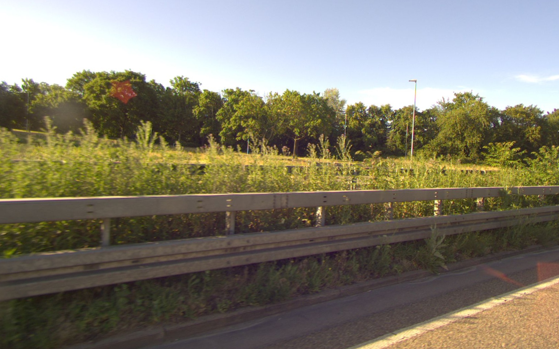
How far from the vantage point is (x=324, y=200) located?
447 centimetres

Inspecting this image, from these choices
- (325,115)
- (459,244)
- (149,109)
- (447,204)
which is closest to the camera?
(459,244)

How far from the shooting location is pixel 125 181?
13.1 feet

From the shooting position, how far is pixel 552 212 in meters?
7.45

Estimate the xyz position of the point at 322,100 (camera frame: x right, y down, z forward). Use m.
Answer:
(9.11, -15.22, 71.51)

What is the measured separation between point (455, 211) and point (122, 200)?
522 centimetres

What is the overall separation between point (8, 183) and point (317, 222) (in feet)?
11.1

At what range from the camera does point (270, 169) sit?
4885 millimetres

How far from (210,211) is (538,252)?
5.92 metres

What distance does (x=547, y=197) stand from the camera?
8866mm

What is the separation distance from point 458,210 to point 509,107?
8914cm

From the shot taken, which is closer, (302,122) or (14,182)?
(14,182)

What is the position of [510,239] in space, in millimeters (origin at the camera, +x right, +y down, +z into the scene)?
(4375, 1173, 6310)

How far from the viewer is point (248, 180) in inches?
195

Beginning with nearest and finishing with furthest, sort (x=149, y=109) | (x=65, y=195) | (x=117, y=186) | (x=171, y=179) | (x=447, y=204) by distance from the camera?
(x=65, y=195)
(x=117, y=186)
(x=171, y=179)
(x=447, y=204)
(x=149, y=109)

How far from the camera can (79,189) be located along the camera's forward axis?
3695 mm

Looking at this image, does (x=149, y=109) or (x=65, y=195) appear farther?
(x=149, y=109)

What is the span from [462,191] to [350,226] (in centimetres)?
292

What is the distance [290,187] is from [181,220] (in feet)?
5.05

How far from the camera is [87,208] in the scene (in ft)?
10.1

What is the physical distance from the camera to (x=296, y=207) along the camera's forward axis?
15.7 feet

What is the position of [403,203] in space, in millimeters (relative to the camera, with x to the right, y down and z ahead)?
(2302, 510, 6215)

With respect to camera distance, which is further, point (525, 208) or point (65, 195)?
point (525, 208)
